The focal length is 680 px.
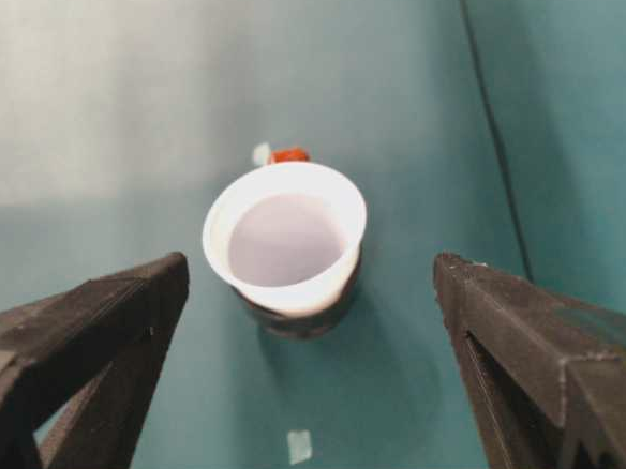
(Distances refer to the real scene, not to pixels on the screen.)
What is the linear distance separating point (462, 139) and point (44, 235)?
0.915 ft

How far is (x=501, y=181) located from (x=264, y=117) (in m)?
0.163

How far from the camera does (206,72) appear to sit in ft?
1.556

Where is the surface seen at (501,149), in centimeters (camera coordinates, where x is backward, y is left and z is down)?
(-44.5, -12.5, -5.7)

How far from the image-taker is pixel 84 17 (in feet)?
1.626

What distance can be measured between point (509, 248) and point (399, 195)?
0.078 metres

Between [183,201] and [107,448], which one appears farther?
[183,201]

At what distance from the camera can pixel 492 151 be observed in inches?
17.48

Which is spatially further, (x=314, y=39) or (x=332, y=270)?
(x=314, y=39)

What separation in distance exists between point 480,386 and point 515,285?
0.75 inches

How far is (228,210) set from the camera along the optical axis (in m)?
0.351

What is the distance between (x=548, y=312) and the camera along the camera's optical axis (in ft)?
0.270

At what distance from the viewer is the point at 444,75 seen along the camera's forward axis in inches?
18.38

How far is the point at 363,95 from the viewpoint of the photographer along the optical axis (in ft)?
1.518

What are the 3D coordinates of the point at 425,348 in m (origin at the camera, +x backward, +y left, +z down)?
(-0.396, -0.067, 0.068)

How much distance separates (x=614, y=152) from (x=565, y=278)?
0.099m

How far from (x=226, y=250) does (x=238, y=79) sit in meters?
0.168

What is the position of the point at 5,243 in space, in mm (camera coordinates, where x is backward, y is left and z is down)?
(-432, 196, 6)

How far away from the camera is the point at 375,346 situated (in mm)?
398

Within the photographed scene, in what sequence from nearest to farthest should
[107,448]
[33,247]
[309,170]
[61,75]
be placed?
[107,448] < [309,170] < [33,247] < [61,75]

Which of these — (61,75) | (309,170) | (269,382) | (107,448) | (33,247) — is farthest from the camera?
(61,75)

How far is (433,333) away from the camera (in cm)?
39.9

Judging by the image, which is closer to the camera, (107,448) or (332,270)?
(107,448)
